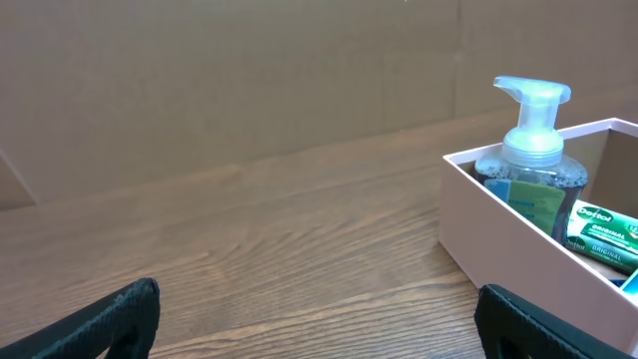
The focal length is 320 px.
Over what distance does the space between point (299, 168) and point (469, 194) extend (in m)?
0.329

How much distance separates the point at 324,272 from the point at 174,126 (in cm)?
38.7

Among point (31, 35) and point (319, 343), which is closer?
point (319, 343)

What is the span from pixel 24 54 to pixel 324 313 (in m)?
0.561

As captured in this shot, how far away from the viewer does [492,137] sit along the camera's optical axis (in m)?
0.549

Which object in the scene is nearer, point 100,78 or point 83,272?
point 83,272

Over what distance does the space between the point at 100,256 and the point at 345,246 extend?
32.1 centimetres

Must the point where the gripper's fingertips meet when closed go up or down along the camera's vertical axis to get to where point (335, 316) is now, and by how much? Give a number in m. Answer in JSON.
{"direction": "down", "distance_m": 0.089}

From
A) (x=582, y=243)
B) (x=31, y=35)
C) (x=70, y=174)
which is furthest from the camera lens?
(x=70, y=174)

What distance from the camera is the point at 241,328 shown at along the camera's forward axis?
29.4 centimetres

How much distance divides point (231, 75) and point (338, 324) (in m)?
0.425

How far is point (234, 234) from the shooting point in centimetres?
42.0

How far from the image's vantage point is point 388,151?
0.564 m

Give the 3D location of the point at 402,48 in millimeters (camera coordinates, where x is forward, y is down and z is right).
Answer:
(568, -233, 145)

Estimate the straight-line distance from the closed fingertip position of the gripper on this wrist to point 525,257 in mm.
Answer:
187

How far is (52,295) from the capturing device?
368 mm

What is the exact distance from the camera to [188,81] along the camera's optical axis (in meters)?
0.528

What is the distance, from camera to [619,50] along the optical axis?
648 millimetres

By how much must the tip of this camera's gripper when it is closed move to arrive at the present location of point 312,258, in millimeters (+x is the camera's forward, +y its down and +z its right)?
(264, 53, -7)

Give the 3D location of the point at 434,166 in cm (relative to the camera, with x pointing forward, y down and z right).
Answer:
(49.6, -2.2, 17.5)

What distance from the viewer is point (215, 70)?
0.528 m

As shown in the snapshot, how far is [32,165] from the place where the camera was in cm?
54.7

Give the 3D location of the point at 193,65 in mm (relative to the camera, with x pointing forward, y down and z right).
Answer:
(518, -185, -203)

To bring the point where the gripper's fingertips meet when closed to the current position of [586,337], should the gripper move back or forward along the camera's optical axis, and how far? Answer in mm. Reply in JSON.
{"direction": "back", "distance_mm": 32}

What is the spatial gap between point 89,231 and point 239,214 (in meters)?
0.233

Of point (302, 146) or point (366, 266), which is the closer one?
point (366, 266)

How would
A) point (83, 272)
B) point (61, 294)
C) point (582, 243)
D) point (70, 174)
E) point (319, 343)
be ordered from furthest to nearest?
point (70, 174)
point (83, 272)
point (61, 294)
point (582, 243)
point (319, 343)
